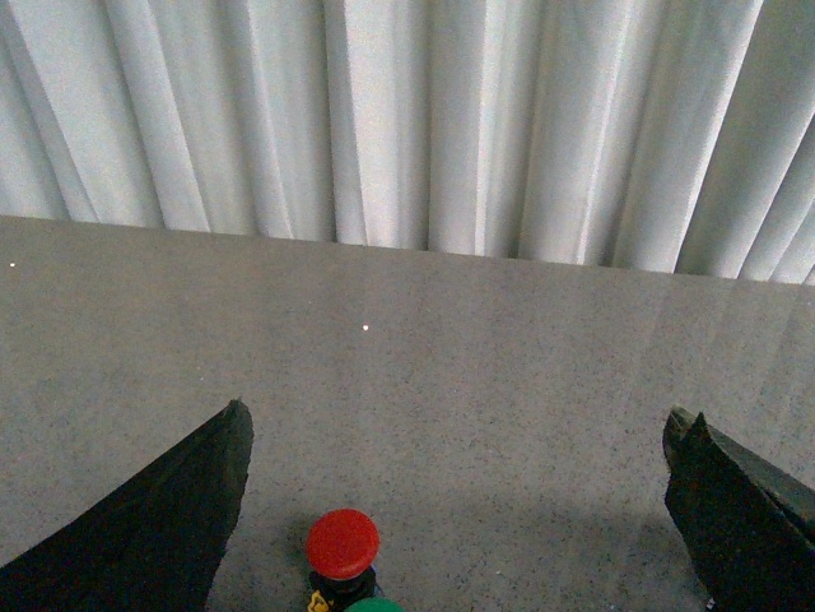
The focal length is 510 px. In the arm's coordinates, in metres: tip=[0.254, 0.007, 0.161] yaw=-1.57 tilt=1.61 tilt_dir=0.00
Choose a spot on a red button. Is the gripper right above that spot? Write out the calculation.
Red button: pixel (341, 543)
Spot straight below the gripper: below the picture
Gap right in the picture ~ -0.037 m
Gap up in the picture ~ 0.098 m
Picture right, in the arm's axes = (cos(yaw), sin(yaw)) = (cos(-1.57), sin(-1.57)) = (0.001, -1.000)
Picture up, in the arm's axes = (-sin(yaw), cos(yaw)) = (1.000, 0.001)
Move = gap right * picture right + gap up * picture up = -0.037 * (0.001, -1.000) + 0.098 * (1.000, 0.001) = (0.098, 0.037) m
Target = tip + move = (0.254, 0.007) + (0.098, 0.037) = (0.352, 0.044) m
Distance to move = sqrt(0.098**2 + 0.037**2) = 0.105 m
Lined up (within 0.02 m)? 0.105 >= 0.02, so no
